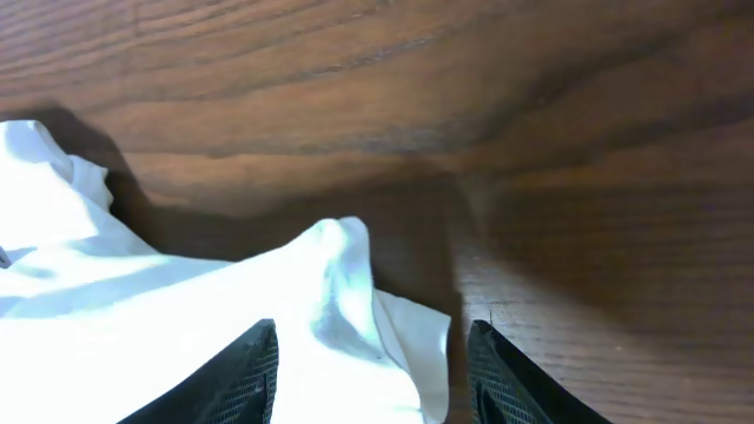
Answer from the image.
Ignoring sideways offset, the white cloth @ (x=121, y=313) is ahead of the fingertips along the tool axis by 5.6 centimetres.
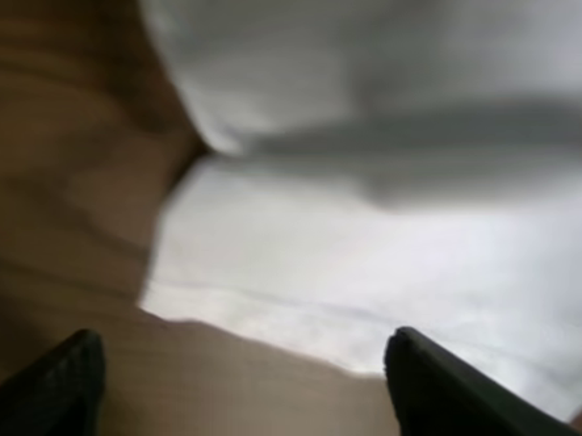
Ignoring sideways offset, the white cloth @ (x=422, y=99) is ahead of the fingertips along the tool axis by 5.6 centimetres.
